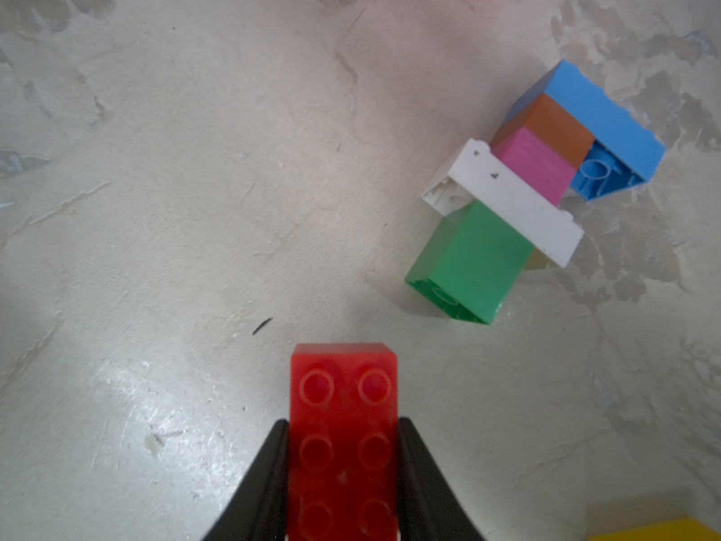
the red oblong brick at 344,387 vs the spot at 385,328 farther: spot at 385,328
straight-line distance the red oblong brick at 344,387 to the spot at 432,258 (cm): 7
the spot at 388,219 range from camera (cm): 16
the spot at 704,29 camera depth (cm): 21
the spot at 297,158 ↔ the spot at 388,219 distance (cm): 5
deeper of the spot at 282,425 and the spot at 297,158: spot at 297,158
